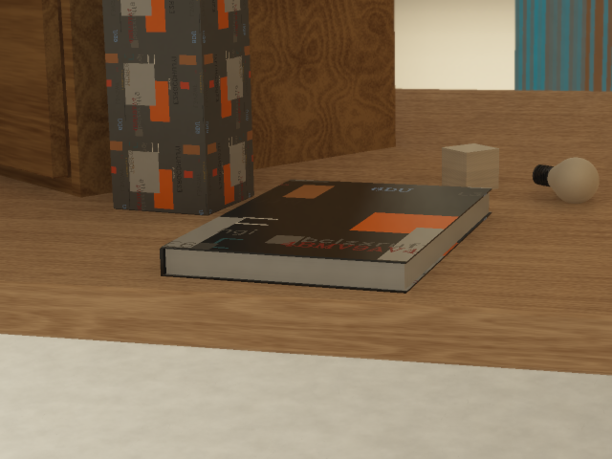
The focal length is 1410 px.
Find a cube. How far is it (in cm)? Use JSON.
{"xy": [470, 166], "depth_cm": 96.1}
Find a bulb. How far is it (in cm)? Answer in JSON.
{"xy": [569, 179], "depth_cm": 90.5}
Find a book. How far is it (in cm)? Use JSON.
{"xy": [331, 235], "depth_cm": 77.3}
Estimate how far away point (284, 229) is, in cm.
79.2
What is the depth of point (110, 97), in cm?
92.0
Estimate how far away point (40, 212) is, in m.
0.932
